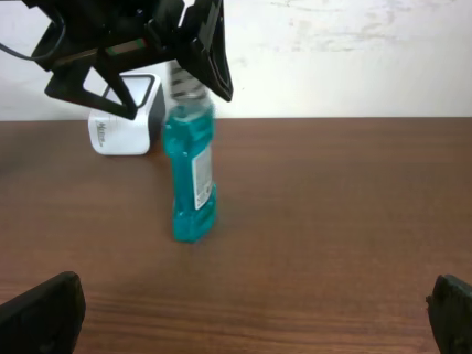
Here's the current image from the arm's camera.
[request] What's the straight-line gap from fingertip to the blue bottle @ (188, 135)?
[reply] about 223 mm
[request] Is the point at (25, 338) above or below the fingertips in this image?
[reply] below
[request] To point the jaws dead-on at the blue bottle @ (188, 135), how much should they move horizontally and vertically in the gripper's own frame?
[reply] 58 mm left and 35 mm down
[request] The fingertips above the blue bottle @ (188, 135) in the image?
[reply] no
